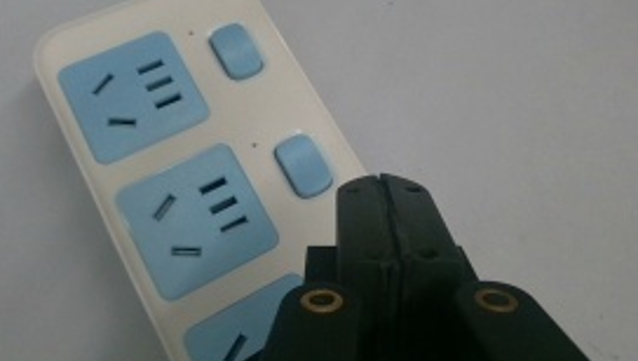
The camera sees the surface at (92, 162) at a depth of fourteen centimetres.
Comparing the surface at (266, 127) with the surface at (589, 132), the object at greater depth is the surface at (589, 132).
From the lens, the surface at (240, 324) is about thirteen centimetres away.
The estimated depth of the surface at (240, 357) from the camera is thirteen centimetres.
